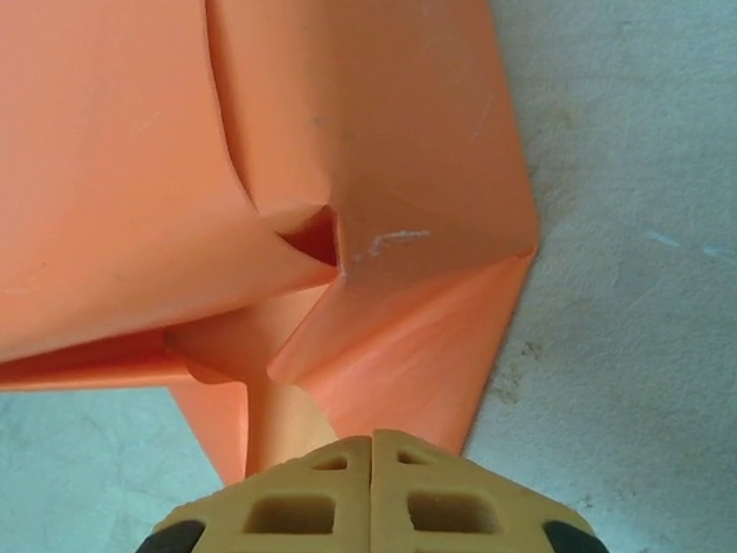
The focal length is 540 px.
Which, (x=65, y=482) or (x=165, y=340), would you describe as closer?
(x=165, y=340)

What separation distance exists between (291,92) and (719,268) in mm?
83

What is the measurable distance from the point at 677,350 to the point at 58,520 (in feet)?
0.871

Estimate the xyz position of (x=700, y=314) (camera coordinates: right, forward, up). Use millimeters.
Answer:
(62, 99, -7)

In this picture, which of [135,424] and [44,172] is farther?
[135,424]

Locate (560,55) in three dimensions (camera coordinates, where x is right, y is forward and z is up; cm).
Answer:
(4.1, 11.5, 4.8)

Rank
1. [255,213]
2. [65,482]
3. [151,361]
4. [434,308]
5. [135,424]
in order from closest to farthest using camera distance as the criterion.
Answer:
[255,213] → [434,308] → [151,361] → [135,424] → [65,482]

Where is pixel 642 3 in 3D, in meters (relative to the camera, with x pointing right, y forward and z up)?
(0.055, 0.105, 0.054)

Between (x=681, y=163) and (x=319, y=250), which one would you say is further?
(x=681, y=163)

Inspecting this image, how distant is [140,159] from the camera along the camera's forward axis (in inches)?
3.07

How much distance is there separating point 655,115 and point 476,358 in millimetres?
61

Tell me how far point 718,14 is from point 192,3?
0.093 meters

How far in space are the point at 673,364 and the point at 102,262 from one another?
0.340 ft

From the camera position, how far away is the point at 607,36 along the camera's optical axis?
10.9 cm

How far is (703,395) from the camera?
0.325 ft

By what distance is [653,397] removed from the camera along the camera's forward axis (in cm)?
10.4

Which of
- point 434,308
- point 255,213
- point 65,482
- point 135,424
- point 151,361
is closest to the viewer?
point 255,213

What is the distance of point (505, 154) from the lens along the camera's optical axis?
0.107 m

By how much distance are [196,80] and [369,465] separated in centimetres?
5.9

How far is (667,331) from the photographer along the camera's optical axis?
0.103m

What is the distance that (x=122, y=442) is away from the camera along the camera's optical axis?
216 mm

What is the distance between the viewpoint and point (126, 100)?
80mm

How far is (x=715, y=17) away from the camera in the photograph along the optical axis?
0.098 m
